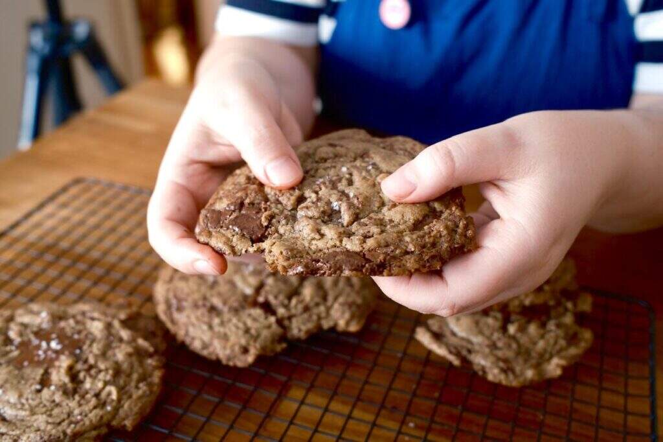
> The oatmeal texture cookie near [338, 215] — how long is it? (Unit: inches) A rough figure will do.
5 inches
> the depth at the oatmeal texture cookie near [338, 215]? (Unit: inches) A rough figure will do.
16 inches
